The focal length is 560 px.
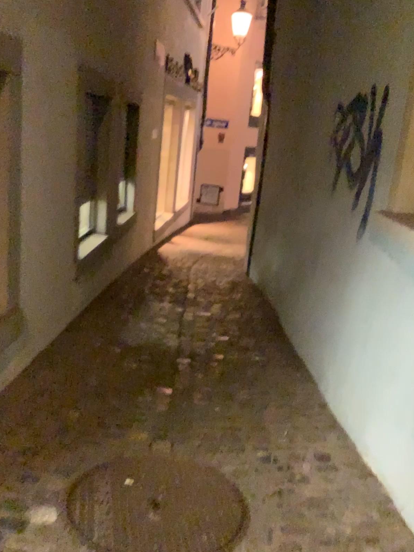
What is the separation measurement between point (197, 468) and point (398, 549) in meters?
0.89

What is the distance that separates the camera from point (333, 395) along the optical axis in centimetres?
308

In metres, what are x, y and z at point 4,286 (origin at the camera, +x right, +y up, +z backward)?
(-1.03, -0.05, -2.85)

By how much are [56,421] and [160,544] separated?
98 cm

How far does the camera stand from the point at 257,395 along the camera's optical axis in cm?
325

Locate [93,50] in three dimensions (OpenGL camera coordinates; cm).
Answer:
(-81, 160, -400)

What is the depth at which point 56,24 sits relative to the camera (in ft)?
10.2

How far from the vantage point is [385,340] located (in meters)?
2.46

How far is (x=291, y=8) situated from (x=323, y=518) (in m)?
4.35

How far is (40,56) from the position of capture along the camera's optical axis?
2924 millimetres

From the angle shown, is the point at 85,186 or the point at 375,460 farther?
the point at 85,186

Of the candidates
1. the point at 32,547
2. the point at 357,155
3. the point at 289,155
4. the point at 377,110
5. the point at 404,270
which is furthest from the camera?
the point at 289,155

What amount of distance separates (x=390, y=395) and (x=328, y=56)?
263 cm

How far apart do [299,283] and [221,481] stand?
82.6 inches

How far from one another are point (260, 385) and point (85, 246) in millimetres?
1959

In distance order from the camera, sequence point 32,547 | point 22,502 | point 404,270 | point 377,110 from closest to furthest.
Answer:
point 32,547 → point 22,502 → point 404,270 → point 377,110

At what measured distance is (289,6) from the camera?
5033mm

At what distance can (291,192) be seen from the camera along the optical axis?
475 centimetres

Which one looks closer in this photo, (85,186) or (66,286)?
(66,286)

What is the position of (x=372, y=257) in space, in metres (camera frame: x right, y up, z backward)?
(0.81, 0.09, -2.72)

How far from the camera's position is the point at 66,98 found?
11.4 ft

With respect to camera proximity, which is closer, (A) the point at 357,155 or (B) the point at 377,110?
(B) the point at 377,110

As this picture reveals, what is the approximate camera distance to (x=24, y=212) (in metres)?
2.92
